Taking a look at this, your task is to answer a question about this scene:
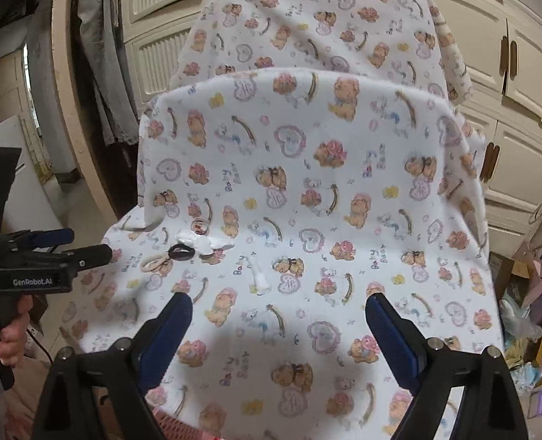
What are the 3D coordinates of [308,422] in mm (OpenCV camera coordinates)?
(29, 167, 137)

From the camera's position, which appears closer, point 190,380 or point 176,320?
point 176,320

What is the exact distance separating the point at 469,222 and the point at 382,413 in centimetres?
24.7

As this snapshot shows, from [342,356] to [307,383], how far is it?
42 mm

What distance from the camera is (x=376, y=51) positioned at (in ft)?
0.90

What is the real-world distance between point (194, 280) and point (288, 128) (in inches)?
7.93

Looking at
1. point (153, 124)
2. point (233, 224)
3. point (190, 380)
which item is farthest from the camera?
point (233, 224)

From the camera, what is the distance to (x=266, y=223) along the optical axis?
11.99 inches

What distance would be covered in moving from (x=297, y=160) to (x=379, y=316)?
187 millimetres

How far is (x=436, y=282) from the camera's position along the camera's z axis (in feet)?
0.76

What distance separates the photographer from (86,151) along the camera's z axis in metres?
0.41

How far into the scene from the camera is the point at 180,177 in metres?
0.30

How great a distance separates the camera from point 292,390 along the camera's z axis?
0.16 m

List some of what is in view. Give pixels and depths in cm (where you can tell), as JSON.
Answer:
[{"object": "small red-and-white ring", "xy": [199, 226]}, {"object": "cream louvred wardrobe", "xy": [530, 87]}, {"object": "pink mesh basket", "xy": [190, 431]}, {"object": "black hair tie", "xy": [180, 253]}, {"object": "white teddy-bear print blanket", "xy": [319, 164], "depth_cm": 23.6}, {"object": "small twisted white paper scrap", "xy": [260, 275], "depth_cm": 26.6}]

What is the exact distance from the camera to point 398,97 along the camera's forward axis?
6.74 inches

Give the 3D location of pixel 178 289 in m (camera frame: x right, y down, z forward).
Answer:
(-0.110, 0.081, 0.254)

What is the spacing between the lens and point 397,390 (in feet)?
0.48

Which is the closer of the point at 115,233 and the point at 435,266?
the point at 435,266
